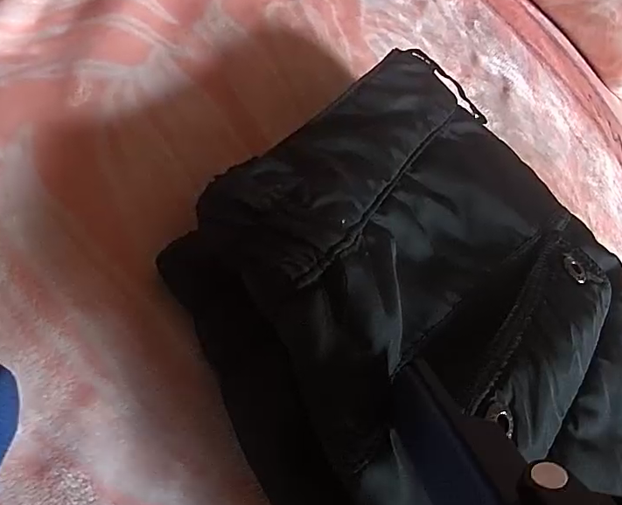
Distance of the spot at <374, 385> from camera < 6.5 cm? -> no
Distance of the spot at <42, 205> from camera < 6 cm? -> no
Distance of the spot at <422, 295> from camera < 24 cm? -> yes
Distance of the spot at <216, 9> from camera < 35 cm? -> yes
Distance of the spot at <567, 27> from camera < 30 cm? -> no
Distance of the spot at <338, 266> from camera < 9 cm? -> no
